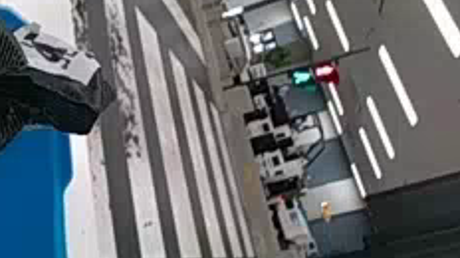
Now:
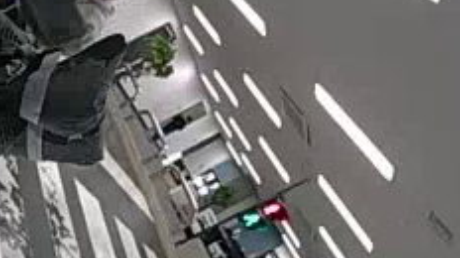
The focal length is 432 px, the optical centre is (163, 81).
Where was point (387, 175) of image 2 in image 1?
[456, 51]
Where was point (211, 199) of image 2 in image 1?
[264, 57]
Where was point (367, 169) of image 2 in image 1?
[436, 42]
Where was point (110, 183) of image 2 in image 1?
[170, 23]
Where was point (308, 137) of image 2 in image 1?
[380, 5]
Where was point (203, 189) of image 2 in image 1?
[258, 46]
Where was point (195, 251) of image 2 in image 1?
[240, 97]
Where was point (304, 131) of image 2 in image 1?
out of view
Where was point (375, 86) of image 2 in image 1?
out of view
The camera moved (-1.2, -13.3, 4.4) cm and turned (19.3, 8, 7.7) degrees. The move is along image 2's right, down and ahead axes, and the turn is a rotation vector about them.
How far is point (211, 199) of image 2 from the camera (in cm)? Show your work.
Match in image 1: (264, 57)
Lens distortion: small
Corrected for the turn = (264, 57) rotated by (-19.3, -8, -7.7) degrees = (210, 195)
Shift in y = 195 - 199 = -4 px, too small to triangulate
Estimated depth ≈ 923.7 cm
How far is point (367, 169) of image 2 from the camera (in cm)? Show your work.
Match in image 1: (436, 42)
Lens distortion: small
Corrected for the turn = (436, 42) rotated by (-19.3, -8, -7.7) degrees = (363, 156)
Shift in y = 156 - 169 = -13 px
Pixels from centre = 156 - 81 = 75 px
Depth = (focal length · move down - pixels from centre · move ahead) / shift = (432 · (-13.3) - 75 · 4.4) / (-13) = (-5745.6 - 330) / (-13) = -6075.6 / (-13) = 467.4 cm
